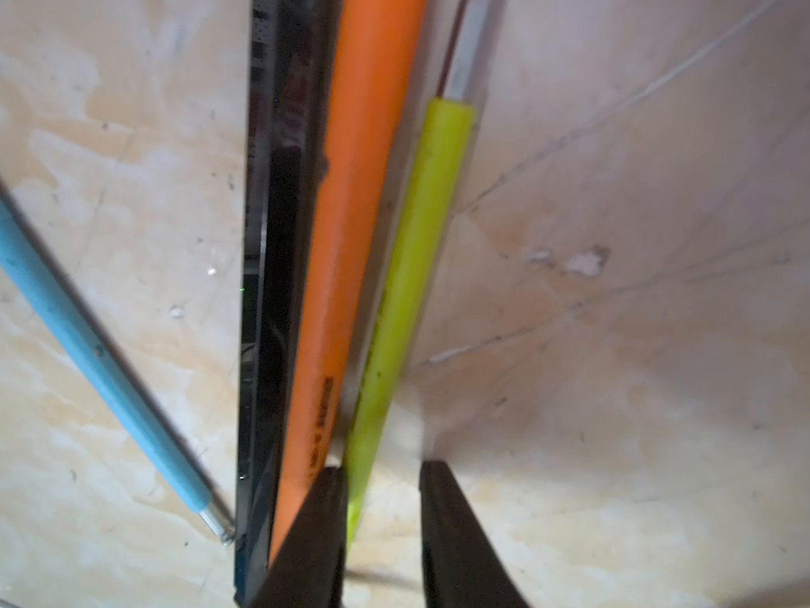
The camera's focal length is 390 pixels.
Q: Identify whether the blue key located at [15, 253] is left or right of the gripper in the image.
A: Left, I think.
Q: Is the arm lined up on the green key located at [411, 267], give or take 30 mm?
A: Nope
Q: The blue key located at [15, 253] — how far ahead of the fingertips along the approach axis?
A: It's 1.4 cm.
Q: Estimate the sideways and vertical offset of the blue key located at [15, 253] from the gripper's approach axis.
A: Move 7.8 cm left and 5.4 cm up.
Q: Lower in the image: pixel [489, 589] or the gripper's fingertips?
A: Pixel [489, 589] is lower in the image.
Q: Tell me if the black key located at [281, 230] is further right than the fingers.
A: Nope
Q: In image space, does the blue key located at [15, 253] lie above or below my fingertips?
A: The blue key located at [15, 253] appears above the fingertips in the picture.
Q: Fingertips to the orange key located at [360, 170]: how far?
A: The gap is 7.4 cm.
